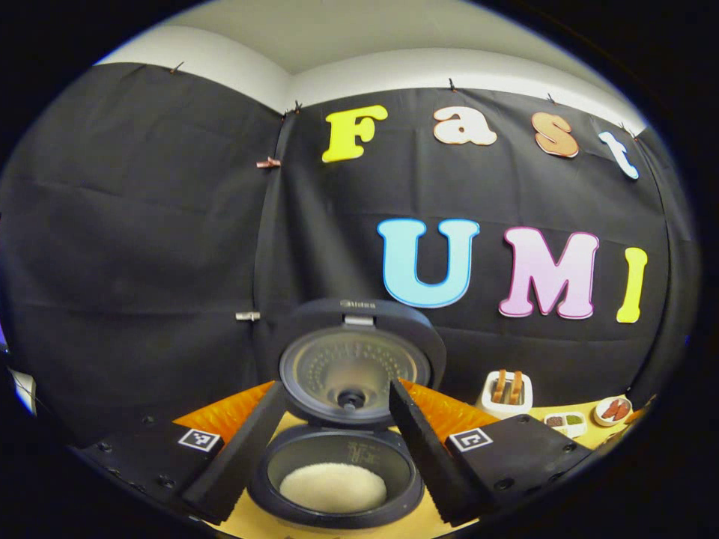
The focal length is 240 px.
1. Determine whether the surface at <287, 382> is positioned farther from the camera than the surface at <138, 315>. Write 1 for yes and 0 for no.
0
2. Quick one: depth of the surface at <167, 404>?
The distance from the camera to the surface at <167, 404> is 479 mm.
3. What distance is the surface at <534, 349> from the camera at?
The surface at <534, 349> is at a depth of 538 mm.
4. What is the true 3D distance from the surface at <534, 349> to the surface at <287, 382>?
The Euclidean distance from the surface at <534, 349> to the surface at <287, 382> measures 684 mm.
